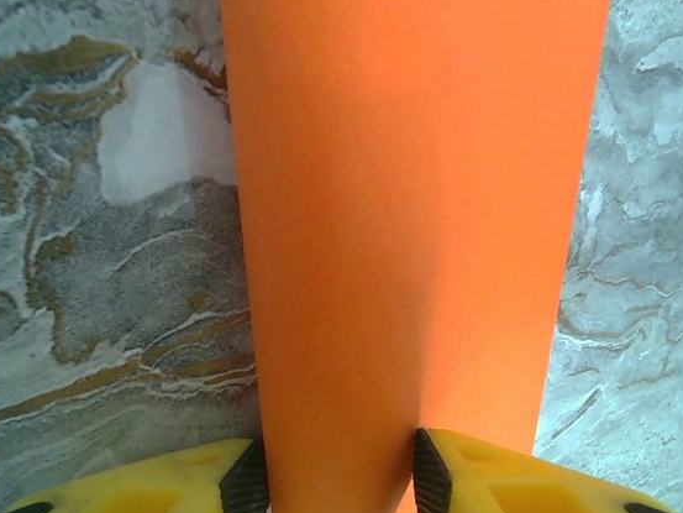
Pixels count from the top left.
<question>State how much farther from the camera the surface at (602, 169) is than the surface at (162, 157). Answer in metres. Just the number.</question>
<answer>0.056</answer>
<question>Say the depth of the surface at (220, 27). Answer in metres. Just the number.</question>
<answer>0.065</answer>
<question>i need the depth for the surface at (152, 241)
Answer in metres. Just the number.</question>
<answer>0.068</answer>
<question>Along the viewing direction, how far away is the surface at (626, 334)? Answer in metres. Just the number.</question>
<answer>0.156</answer>
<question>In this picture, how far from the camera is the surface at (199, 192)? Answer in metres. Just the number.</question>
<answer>0.070</answer>
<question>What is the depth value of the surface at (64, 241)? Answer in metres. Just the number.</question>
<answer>0.062</answer>
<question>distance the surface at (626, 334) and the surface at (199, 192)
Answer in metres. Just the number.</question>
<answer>0.146</answer>
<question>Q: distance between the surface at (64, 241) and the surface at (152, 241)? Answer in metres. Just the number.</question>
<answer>0.011</answer>
